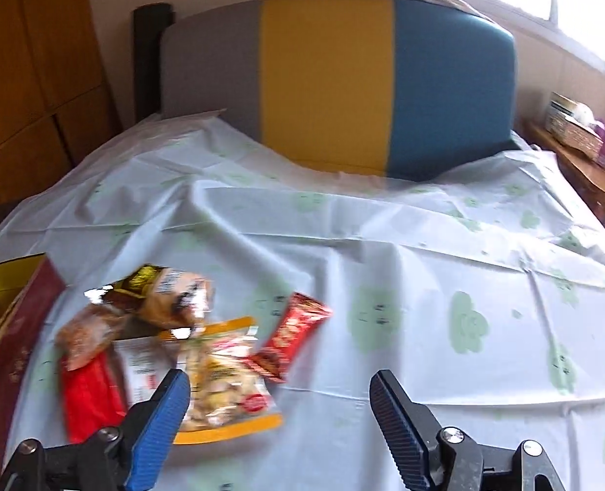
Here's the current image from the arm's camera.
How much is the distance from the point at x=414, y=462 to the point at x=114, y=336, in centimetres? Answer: roughly 24.1 cm
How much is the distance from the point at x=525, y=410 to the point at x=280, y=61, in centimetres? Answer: roughly 91.7 cm
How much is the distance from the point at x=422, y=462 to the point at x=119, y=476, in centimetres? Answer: roughly 7.6 cm
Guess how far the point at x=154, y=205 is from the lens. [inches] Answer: roughly 15.3 in
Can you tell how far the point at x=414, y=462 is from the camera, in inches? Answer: roughly 2.4 in
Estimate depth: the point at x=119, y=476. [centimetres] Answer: roughly 4.5 cm
